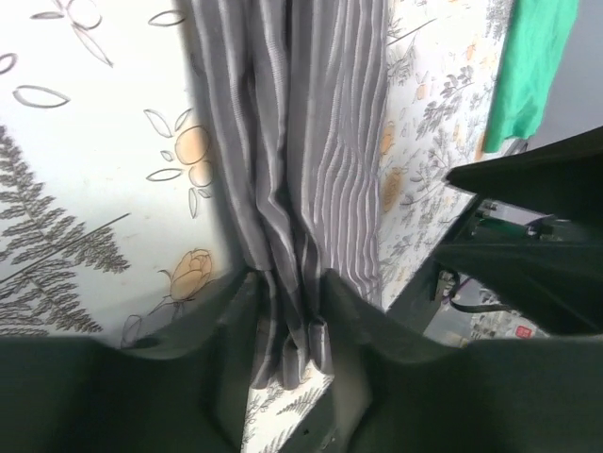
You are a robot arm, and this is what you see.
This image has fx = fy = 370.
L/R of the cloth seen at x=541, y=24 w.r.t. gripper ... Right
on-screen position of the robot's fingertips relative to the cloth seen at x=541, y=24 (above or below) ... Below
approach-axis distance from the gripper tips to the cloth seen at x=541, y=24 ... 310 millimetres
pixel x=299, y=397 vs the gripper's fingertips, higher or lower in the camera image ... Lower
